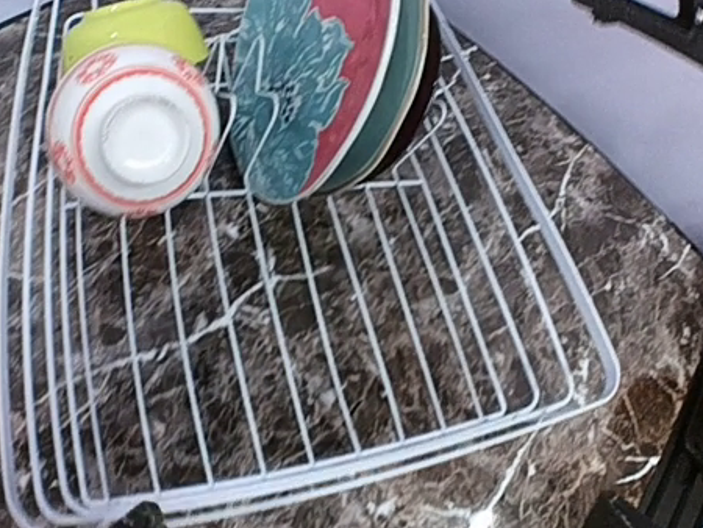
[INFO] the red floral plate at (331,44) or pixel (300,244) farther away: Pixel (300,244).
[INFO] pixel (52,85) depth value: 0.393 meters.
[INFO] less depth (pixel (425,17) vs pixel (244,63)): Pixel (425,17).
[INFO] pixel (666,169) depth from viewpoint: 0.580 meters.
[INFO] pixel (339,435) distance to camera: 0.331 meters.
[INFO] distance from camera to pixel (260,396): 0.329 meters.
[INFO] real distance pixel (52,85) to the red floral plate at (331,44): 0.257 meters.
